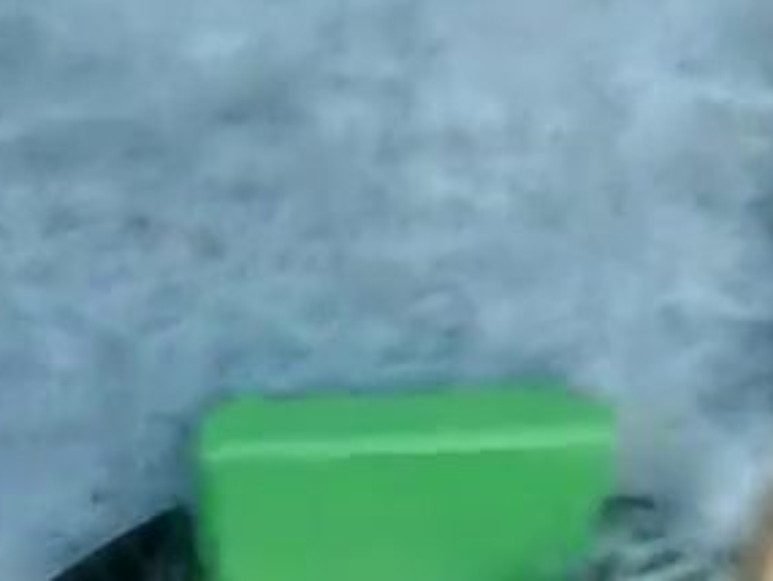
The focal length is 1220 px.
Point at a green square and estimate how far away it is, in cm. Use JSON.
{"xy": [367, 525], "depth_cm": 10.6}
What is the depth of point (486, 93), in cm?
9.2
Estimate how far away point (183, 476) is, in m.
0.110
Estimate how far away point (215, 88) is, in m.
0.092
